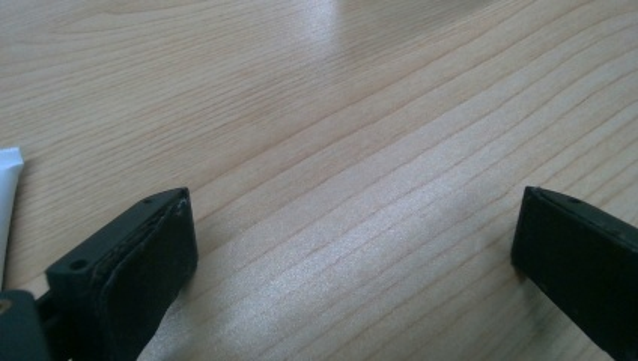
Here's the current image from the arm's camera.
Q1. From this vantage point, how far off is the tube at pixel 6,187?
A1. Approximately 9.9 cm

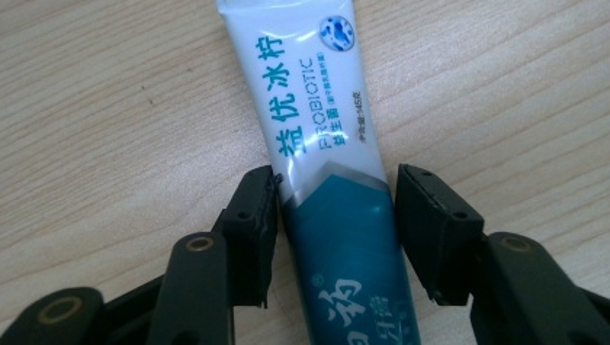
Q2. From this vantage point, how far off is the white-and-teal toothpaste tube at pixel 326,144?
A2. Approximately 9.7 cm

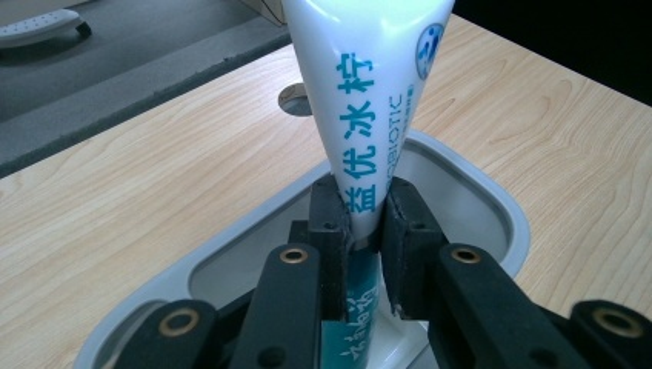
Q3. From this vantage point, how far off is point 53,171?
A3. Approximately 27.3 cm

